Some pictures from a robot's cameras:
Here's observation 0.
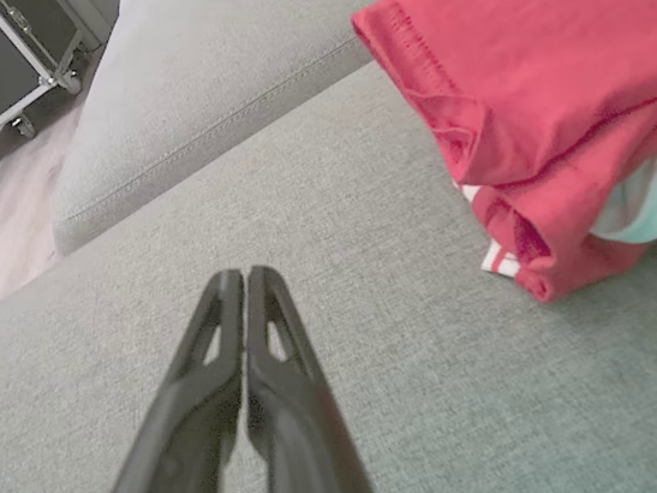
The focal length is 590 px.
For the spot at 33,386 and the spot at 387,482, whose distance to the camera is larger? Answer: The spot at 33,386.
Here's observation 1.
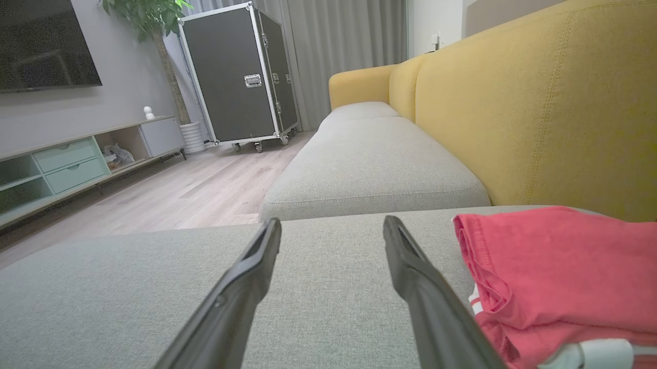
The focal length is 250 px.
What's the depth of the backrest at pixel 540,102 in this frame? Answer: Approximately 43.8 centimeters.
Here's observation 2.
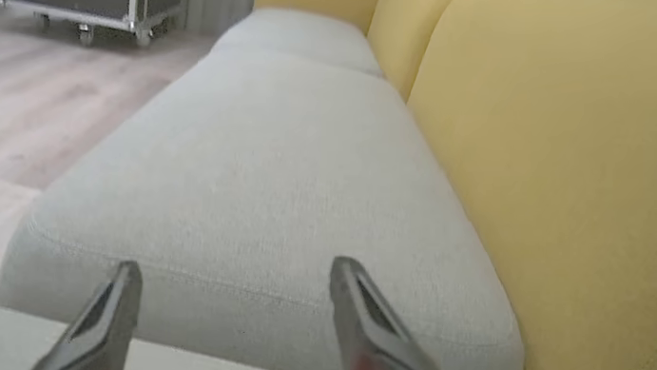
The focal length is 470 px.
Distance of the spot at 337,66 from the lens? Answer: Approximately 141.7 centimeters.
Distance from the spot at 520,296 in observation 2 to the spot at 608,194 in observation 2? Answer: Approximately 14.6 centimeters.
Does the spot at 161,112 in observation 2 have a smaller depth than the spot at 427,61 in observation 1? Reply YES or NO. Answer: YES.
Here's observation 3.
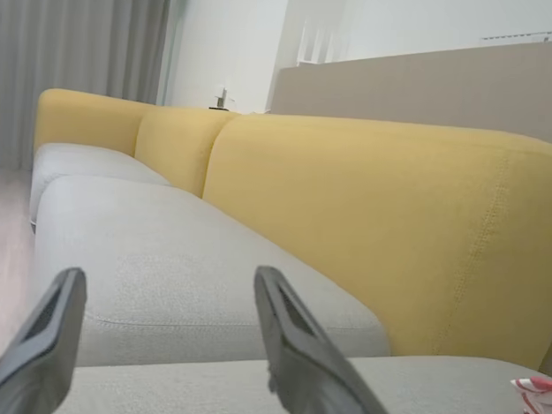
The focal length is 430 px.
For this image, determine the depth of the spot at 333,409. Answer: Approximately 7.0 centimeters.
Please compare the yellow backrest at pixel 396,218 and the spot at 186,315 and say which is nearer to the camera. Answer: The spot at 186,315.
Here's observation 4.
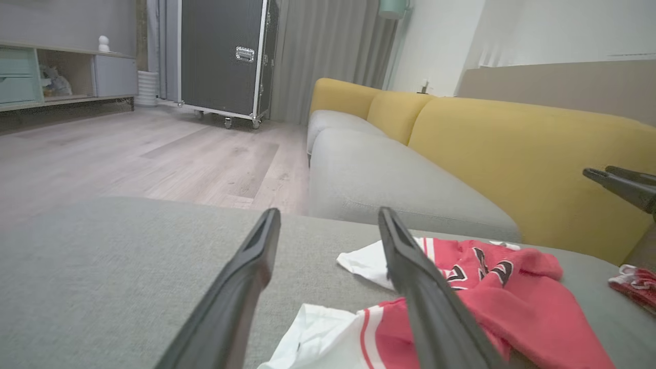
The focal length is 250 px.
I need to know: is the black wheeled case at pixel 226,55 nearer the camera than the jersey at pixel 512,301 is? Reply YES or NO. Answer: NO.
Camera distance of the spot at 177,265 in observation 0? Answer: Approximately 30.1 centimeters.
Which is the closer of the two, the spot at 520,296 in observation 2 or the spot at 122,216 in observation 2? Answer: The spot at 122,216 in observation 2.
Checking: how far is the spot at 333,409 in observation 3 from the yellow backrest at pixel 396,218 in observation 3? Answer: Approximately 82.4 centimeters.
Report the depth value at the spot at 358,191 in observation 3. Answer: Approximately 96.7 centimeters.
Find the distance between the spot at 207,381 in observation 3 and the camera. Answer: Approximately 38.4 centimeters.
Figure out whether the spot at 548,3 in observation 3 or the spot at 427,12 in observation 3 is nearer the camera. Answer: The spot at 548,3 in observation 3.
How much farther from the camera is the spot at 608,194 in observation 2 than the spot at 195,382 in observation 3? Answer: 14.0 centimeters.
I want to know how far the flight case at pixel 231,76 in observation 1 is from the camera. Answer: Approximately 238.1 centimeters.
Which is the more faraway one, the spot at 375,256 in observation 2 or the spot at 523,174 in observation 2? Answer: The spot at 523,174 in observation 2.
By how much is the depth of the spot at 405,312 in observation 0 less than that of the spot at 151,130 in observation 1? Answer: 217.8 centimeters.
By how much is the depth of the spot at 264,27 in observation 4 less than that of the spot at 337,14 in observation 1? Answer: 88.5 centimeters.
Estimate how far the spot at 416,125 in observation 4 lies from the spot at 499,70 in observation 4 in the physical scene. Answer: Approximately 52.1 centimeters.
